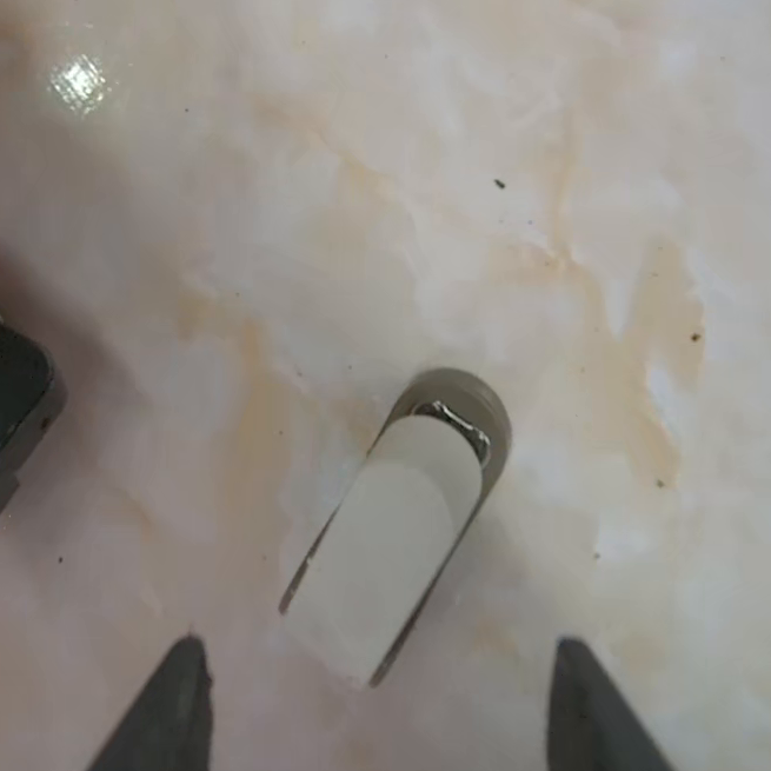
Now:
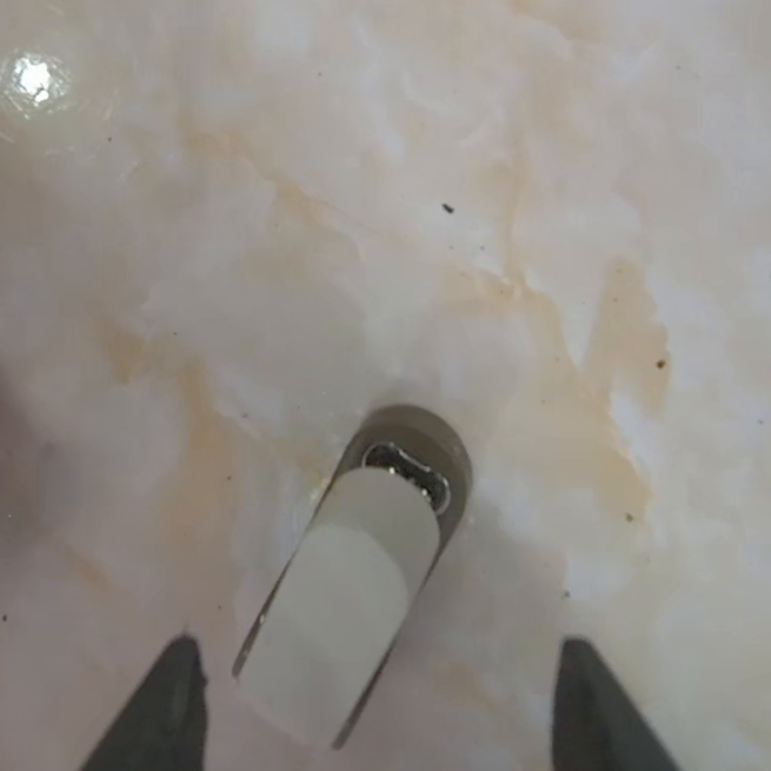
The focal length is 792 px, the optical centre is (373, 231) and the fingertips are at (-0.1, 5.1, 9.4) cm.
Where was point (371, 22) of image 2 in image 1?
[436, 9]
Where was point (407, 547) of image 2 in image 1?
[457, 488]
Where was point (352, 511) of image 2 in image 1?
[406, 450]
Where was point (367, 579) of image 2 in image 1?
[415, 520]
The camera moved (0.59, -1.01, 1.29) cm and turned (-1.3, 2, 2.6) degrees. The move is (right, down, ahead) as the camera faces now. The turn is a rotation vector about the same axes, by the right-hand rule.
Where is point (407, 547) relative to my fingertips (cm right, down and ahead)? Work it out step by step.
Match in image 1: (457, 488)
Lens distortion: small
With the camera's turn undone = (457, 488) rotated by (1.3, -2, -2.6) degrees = (440, 464)
Shift in y = 464 - 547 = -83 px
Pixels from centre = 464 - 231 = 233 px
Depth = (focal length * move down - pixels from centre * move ahead) / shift = (792 * (-1.01) - 233 * 1.29) / (-83) = (-799.92 - 300.57) / (-83) = -1100.49 / (-83) = 13.3 cm
Right of the camera: about 0.6 cm
Down from the camera: about 5.0 cm
Offset = (right, down, depth) - fingertips = (0.6, 5.0, 13.3) - (-0.1, 5.1, 9.4) = (0.7, -0.1, 3.9) cm
Between the fingers? no
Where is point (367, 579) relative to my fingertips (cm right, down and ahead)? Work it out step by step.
Match in image 1: (415, 520)
Lens distortion: small
With the camera's turn undone = (415, 520) rotated by (1.3, -2, -2.6) degrees = (400, 498)
Shift in y = 498 - 579 = -81 px
Pixels from centre = 498 - 231 = 267 px
Depth = (focal length * move down - pixels from centre * move ahead) / shift = (792 * (-1.01) - 267 * 1.29) / (-81) = (-799.92 - 344.43) / (-81) = -1144.35 / (-81) = 14.1 cm
Right of the camera: about -0.1 cm
Down from the camera: about 5.8 cm
Offset = (right, down, depth) - fingertips = (-0.1, 5.8, 14.1) - (-0.1, 5.1, 9.4) = (0.0, 0.7, 4.7) cm
Between the fingers? no
